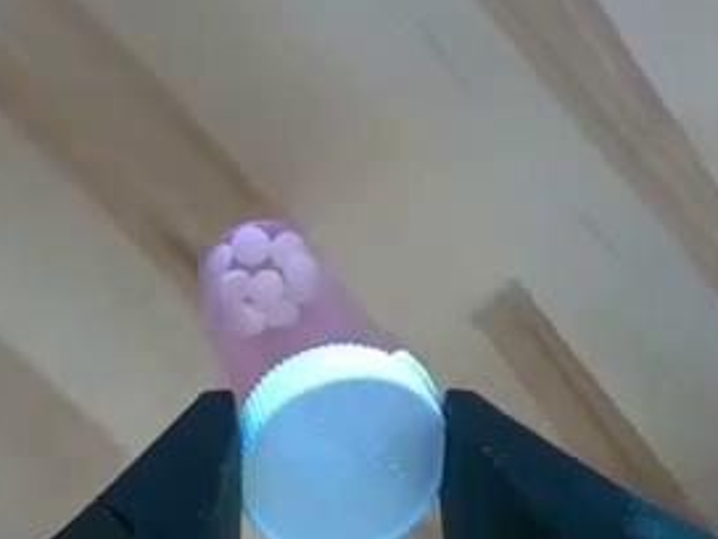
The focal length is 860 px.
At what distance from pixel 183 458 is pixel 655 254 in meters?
0.129

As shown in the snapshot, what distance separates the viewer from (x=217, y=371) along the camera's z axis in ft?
0.578

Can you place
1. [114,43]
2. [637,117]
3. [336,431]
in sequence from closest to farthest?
[336,431], [114,43], [637,117]

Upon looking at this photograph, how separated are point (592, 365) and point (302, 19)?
95 mm

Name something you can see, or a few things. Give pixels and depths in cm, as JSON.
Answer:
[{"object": "pink medicine bottle", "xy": [289, 313], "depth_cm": 16.1}]

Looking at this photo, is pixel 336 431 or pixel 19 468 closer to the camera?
pixel 336 431

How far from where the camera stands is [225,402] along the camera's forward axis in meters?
0.100

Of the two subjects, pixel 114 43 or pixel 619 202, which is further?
pixel 619 202

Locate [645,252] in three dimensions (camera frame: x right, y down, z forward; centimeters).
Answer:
(5.8, -0.3, 18.3)

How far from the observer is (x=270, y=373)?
10.0cm

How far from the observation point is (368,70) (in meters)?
0.162

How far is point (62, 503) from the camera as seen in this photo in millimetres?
180

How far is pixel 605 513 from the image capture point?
0.075 metres

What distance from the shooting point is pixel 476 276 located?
17.9 cm

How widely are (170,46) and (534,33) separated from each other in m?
0.067

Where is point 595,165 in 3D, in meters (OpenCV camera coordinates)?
(0.046, -0.020, 0.175)

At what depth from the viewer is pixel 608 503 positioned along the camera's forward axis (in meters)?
0.077
